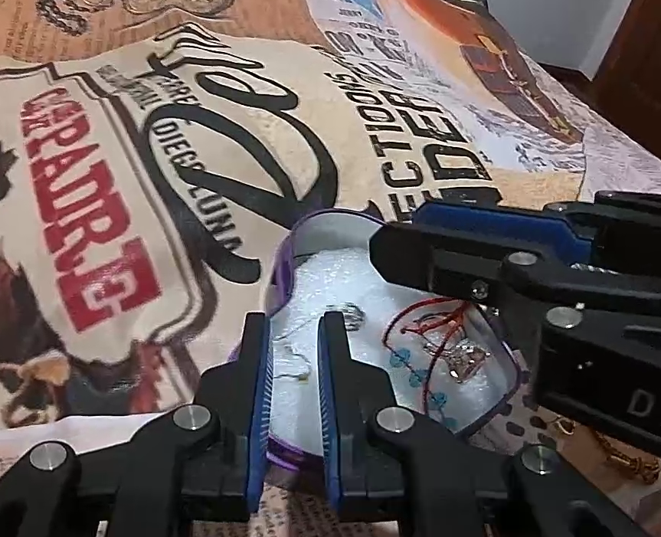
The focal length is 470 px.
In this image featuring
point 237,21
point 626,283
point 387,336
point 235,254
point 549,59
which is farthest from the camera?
point 549,59

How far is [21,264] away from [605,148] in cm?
49.9

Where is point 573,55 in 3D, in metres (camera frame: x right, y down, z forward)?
(1.196, -0.981, 1.885)

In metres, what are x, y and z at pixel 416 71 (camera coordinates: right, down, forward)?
(0.092, -0.202, 0.453)

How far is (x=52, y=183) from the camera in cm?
18.7

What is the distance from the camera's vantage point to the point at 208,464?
0.243 ft

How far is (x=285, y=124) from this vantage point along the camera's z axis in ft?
0.763

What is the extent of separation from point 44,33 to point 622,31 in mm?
2267

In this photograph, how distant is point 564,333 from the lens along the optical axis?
0.077m

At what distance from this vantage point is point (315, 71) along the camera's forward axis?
292mm

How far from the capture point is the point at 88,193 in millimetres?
184

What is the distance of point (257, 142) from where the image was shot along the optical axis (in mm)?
220

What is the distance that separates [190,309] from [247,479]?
0.113m

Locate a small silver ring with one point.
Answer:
(354,315)

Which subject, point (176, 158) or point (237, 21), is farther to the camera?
point (237, 21)

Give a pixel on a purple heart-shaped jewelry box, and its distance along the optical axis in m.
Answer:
(291, 252), 0.169 m

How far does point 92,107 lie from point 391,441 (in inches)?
9.07

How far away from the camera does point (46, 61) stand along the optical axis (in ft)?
1.059

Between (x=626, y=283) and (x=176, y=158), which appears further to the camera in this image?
(x=176, y=158)
